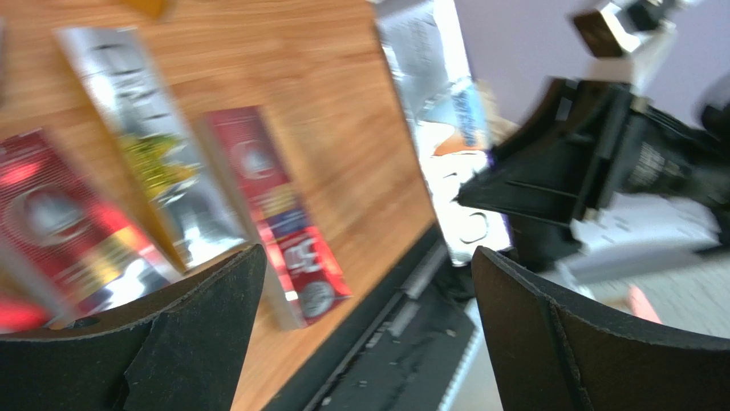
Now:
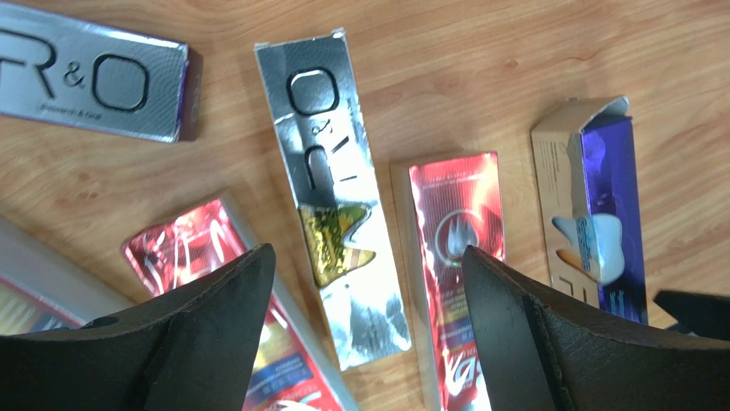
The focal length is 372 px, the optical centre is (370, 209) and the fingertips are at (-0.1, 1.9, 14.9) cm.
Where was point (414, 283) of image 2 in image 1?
[230, 192]
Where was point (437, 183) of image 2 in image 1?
[229, 122]
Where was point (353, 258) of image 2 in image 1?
[174, 173]
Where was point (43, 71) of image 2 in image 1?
out of view
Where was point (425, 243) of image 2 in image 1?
[231, 162]
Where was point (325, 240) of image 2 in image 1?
[146, 160]
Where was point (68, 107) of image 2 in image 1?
out of view
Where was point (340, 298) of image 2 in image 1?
[171, 204]
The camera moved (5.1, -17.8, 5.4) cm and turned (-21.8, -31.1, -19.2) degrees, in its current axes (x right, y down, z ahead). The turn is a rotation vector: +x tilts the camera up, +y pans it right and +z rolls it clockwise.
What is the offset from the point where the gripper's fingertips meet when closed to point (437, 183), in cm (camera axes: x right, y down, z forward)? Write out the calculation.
Match in image 1: (229, 122)
Lens distortion: small
Corrected for the turn = (229, 122) rotated by (21.8, 31.1, 19.2) degrees = (500, -60)
Shift in y = -60 - 183 = -243 px
Pixels from centre = -60 - 209 = -269 px
Depth = (focal length * move down - pixels from centre * move ahead) / shift = (372 * (-17.8) - (-269) * 5.4) / (-243) = (-6621.6 - (-1452.6)) / (-243) = -5169 / (-243) = 21.3 cm
Right of the camera = (x - centre x) * depth / focal length = (437 - 370) * 21.3 / 372 = 3.8 cm
Down from the camera = (y - centre y) * depth / focal length = (183 - 209) * 21.3 / 372 = -1.5 cm
Offset = (right, down, depth) - fingertips = (3.8, -1.5, 21.3) - (-0.1, 1.9, 14.9) = (3.9, -3.4, 6.4) cm
If I closed now, would that point be between the fingertips? no
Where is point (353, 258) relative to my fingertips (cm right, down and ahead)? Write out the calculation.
Match in image 1: (174, 173)
Lens distortion: small
Corrected for the turn = (174, 173) rotated by (21.8, 31.1, 19.2) degrees = (427, -3)
Shift in y = -3 - 258 = -261 px
Pixels from centre = -3 - 209 = -212 px
Depth = (focal length * move down - pixels from centre * move ahead) / shift = (372 * (-17.8) - (-212) * 5.4) / (-261) = (-6621.6 - (-1144.8)) / (-261) = -5476.8 / (-261) = 21.0 cm
Right of the camera = (x - centre x) * depth / focal length = (353 - 370) * 21.0 / 372 = -1.0 cm
Down from the camera = (y - centre y) * depth / focal length = (258 - 209) * 21.0 / 372 = 2.8 cm
Offset = (right, down, depth) - fingertips = (-1.0, 2.8, 21.0) - (-0.1, 1.9, 14.9) = (-0.9, 0.9, 6.1) cm
If I closed now, would that point be between the fingertips? no
